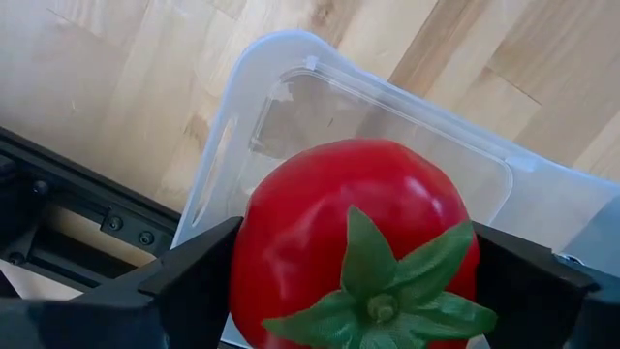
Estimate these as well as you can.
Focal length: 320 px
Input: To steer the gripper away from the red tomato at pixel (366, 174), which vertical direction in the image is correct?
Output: Down
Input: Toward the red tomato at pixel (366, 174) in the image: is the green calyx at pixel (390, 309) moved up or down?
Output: Up
